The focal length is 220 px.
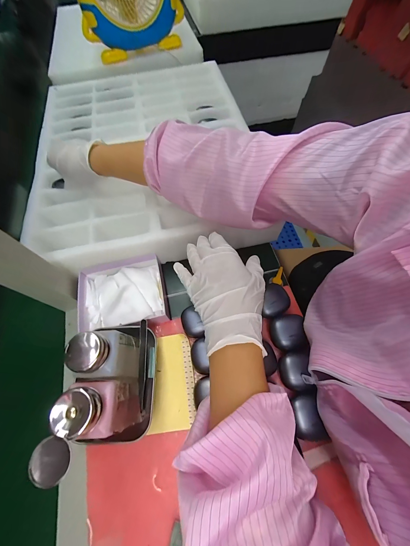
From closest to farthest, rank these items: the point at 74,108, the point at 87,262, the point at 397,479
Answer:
the point at 397,479
the point at 87,262
the point at 74,108

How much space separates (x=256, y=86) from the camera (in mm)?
931

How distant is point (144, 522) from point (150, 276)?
12.43 inches

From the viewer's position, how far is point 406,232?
0.161m

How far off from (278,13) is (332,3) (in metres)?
0.213

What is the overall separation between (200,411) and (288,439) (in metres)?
0.085

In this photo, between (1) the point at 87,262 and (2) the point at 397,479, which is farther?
(1) the point at 87,262

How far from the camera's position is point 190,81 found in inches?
21.64

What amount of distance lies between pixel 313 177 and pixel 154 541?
1.414 ft

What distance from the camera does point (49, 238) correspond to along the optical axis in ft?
1.225

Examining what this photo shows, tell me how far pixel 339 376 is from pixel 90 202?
440mm

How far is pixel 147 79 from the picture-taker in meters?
0.558

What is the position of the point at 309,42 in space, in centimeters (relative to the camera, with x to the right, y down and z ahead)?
(39.3, -86.8, 82.6)

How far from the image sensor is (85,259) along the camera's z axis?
0.352 meters

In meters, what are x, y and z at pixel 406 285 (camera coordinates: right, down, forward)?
(0.171, 0.011, 0.186)

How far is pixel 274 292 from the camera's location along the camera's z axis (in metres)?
0.349

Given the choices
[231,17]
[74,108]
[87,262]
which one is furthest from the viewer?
[231,17]

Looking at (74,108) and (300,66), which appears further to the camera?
(300,66)

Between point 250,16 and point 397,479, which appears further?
point 250,16

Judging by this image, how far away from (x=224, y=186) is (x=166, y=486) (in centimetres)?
37.4

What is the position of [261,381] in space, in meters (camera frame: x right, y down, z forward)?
(0.048, 0.092, 0.187)

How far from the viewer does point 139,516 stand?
0.857 feet

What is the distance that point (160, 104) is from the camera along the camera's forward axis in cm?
53.4
